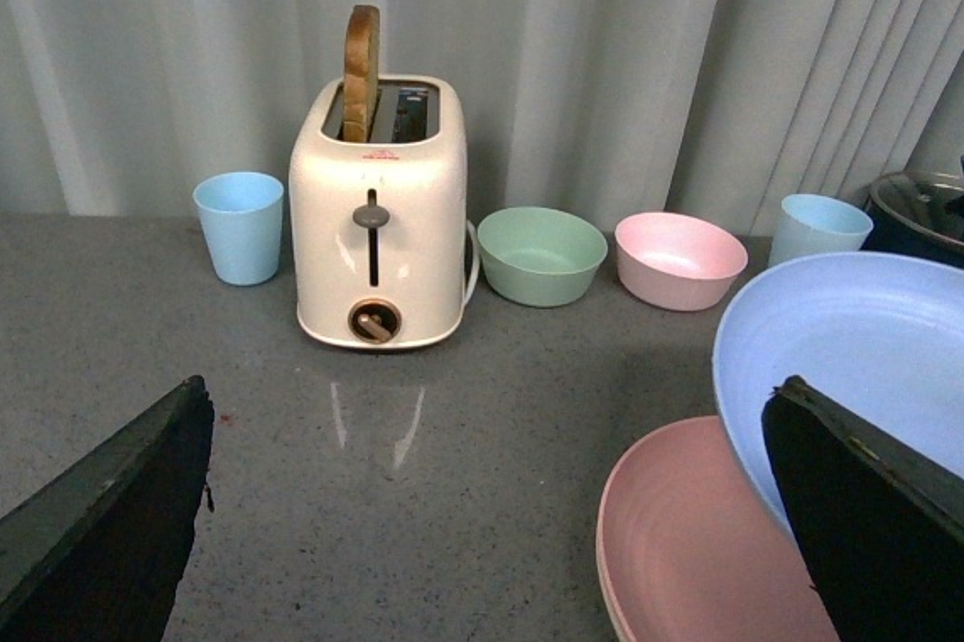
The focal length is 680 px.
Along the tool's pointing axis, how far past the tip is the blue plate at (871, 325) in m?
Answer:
0.189 meters
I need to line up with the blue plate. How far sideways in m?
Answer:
Right: 0.209 meters
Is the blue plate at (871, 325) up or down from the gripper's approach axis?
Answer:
Down
